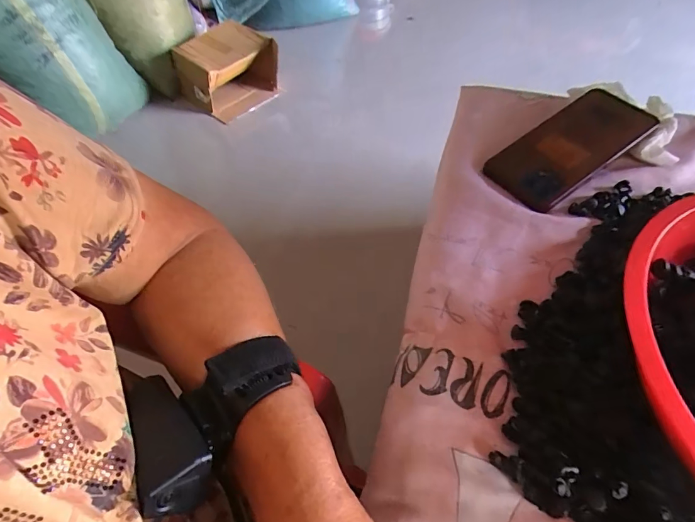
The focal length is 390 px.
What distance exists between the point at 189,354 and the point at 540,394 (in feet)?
0.718

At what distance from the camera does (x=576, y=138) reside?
1.213 ft

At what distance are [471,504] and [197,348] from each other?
18.1 cm

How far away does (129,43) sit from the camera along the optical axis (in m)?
1.073

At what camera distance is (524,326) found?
0.932 feet

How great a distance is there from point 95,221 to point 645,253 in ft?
0.962

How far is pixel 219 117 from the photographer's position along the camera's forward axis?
109.6cm

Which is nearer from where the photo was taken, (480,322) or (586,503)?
(586,503)

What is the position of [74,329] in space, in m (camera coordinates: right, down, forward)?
(-0.138, 0.035, 0.200)

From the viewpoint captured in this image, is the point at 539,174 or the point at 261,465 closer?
the point at 261,465

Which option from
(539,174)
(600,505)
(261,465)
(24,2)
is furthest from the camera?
(24,2)

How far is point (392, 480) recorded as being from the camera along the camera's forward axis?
0.232 meters

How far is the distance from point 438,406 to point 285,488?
0.387 ft

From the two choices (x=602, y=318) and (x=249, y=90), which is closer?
(x=602, y=318)

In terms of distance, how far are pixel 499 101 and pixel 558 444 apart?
350mm

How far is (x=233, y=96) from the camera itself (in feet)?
3.495

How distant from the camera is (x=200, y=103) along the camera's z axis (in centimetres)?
109.3

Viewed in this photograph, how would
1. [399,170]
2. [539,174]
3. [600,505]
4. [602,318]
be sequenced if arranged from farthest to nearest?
[399,170]
[539,174]
[602,318]
[600,505]

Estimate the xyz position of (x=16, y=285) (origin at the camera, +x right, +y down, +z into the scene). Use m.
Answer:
(-0.143, 0.011, 0.171)

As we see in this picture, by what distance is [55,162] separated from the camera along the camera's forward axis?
186 millimetres

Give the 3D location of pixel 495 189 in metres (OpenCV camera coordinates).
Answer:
(0.134, -0.064, 0.356)

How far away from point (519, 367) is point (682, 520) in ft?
0.348

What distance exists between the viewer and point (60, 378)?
17.0cm
